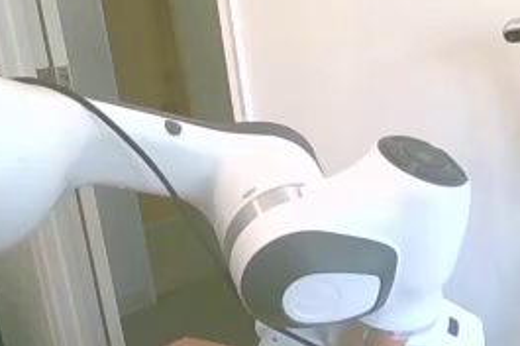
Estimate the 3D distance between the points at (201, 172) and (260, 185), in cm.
6.2
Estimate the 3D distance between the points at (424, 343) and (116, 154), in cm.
27.1
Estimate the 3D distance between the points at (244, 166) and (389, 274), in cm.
13.5
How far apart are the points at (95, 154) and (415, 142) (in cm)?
22.5
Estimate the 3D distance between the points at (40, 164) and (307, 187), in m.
0.18
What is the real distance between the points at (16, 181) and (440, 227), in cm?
27.9
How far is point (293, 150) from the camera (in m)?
0.59
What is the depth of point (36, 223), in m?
0.46
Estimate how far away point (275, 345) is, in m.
0.66
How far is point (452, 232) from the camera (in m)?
0.55
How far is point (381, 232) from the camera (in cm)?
53.2
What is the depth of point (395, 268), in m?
0.55
